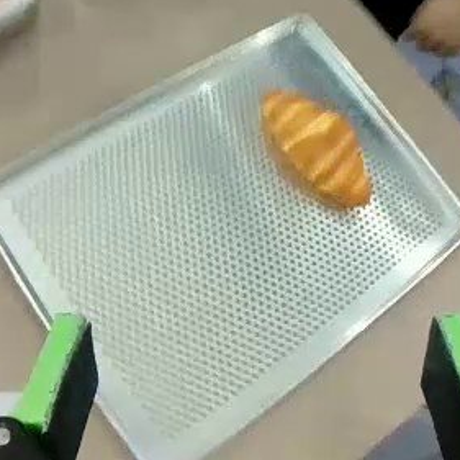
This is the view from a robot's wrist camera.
Question: Facing the lens head-on, would the croissant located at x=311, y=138 be off to your right or left?
Answer: left

Question: Compared with panning right, does panning the camera left carry less or more chance of the croissant blocking the middle of the view?
Answer: less

